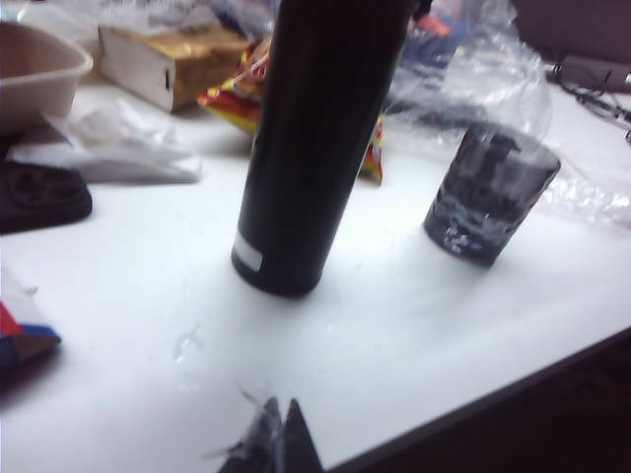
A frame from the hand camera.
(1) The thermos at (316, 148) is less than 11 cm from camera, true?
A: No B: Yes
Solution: A
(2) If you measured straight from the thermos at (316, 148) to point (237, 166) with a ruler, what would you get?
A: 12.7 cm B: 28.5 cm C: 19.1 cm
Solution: C
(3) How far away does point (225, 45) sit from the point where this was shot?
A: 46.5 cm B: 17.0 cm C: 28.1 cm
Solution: A
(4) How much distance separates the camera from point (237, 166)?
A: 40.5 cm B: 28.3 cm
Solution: A
